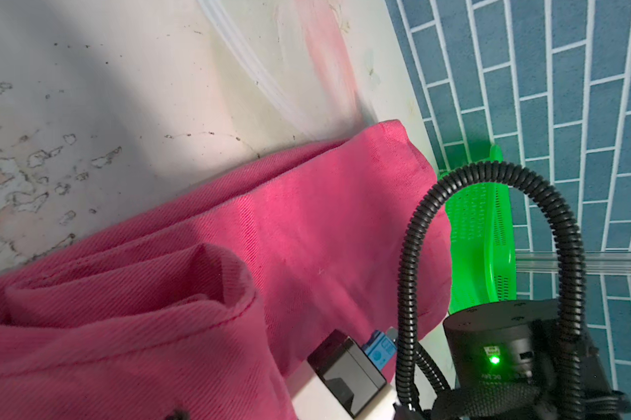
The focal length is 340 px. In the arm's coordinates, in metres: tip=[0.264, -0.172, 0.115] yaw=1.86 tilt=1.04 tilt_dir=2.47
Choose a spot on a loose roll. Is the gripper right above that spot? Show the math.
Loose roll: pixel (133, 289)
Where the gripper would land: (107, 350)
Offset right in the picture ≈ -0.003 m
Offset up in the picture ≈ 0.028 m
Picture right, in the arm's axes = (cos(yaw), sin(yaw)) = (cos(1.86), sin(1.86)) = (-0.285, 0.958)
Picture up, in the arm's axes = (-sin(yaw), cos(yaw)) = (-0.958, -0.285)
Move = offset right × picture right + offset up × picture up = -0.003 × (-0.285, 0.958) + 0.028 × (-0.958, -0.285) = (-0.026, -0.011) m
Goal = tip + move = (0.264, -0.172) + (-0.026, -0.011) = (0.238, -0.183) m
Distance to move = √((-0.026)² + (-0.011)²) = 0.028 m
Lined up (within 0.02 m)? 0.028 ≥ 0.02, so no
